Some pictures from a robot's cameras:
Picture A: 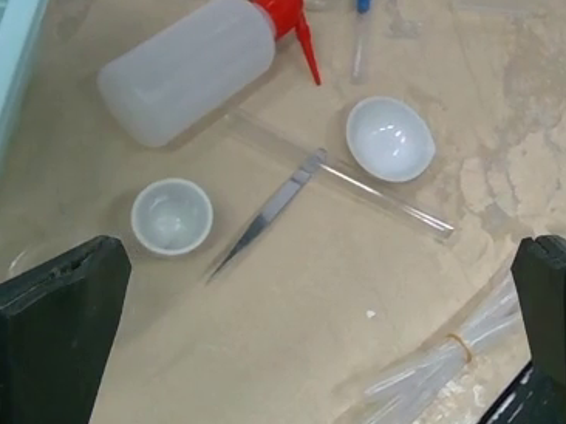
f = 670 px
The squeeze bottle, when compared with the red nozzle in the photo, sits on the left.
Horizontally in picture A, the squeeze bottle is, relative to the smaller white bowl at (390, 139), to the left.
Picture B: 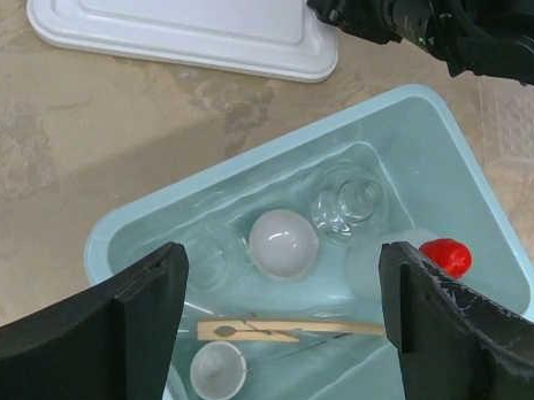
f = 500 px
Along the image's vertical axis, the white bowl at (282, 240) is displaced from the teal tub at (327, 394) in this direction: up.
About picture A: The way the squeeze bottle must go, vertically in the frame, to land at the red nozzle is up.
